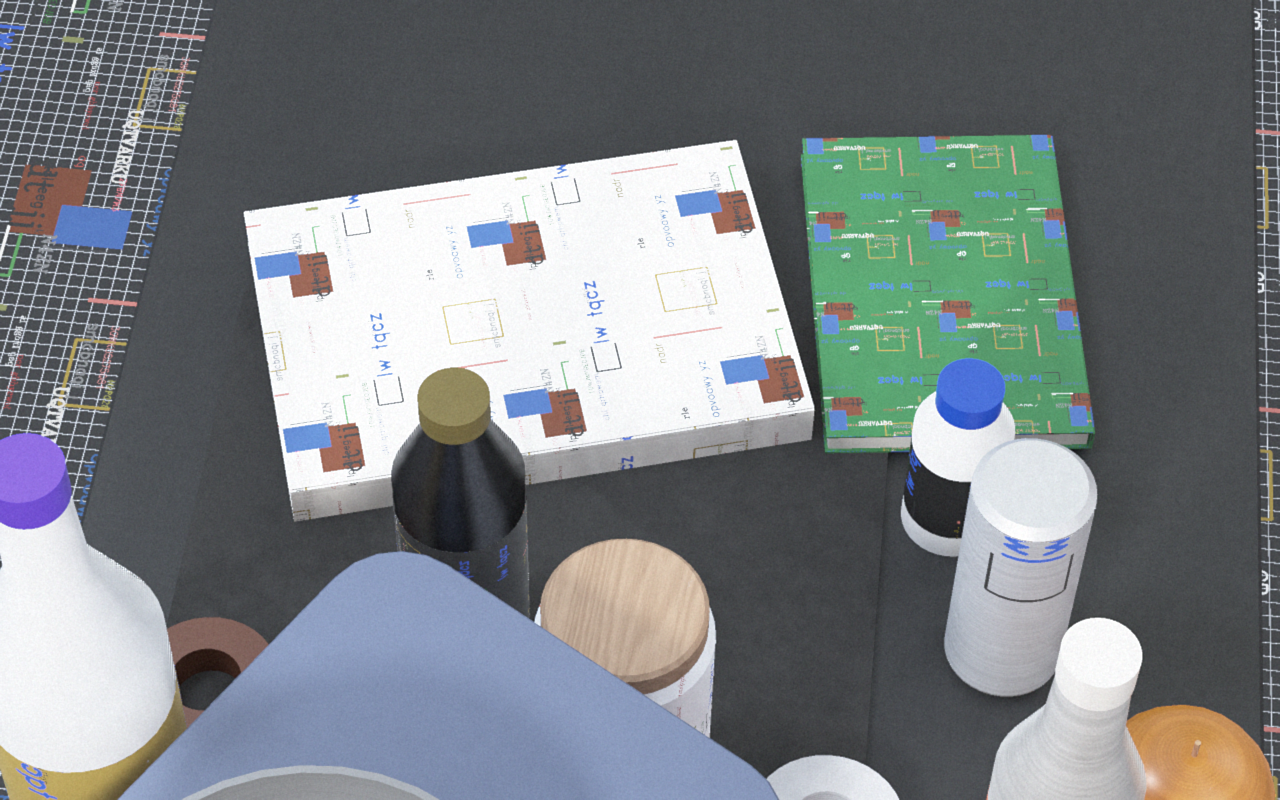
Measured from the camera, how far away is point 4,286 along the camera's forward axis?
2669 mm

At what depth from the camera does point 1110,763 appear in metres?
1.19

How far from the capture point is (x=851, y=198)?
1559 mm

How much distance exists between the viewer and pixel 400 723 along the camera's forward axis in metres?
1.19

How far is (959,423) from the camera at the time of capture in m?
1.38

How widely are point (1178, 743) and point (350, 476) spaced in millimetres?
398

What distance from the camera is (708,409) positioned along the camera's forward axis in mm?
1466

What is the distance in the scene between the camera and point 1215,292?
5.075 feet

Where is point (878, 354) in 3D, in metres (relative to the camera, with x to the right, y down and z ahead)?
(0.115, -0.022, 1.501)

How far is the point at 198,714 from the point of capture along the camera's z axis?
1372mm

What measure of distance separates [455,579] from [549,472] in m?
0.24

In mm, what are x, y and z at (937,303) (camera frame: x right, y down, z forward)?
(145, -47, 1520)

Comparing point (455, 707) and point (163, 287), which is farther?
point (163, 287)

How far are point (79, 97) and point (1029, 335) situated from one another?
148.1 centimetres

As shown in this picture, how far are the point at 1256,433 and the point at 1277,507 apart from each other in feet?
3.55

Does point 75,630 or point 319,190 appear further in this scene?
point 319,190

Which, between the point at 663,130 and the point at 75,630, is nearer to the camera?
the point at 75,630
